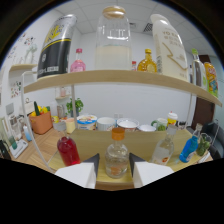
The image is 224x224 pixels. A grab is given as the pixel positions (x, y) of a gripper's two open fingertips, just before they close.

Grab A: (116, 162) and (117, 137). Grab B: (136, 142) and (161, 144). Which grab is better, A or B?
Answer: A

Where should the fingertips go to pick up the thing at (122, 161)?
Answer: [[102, 145], [132, 150]]

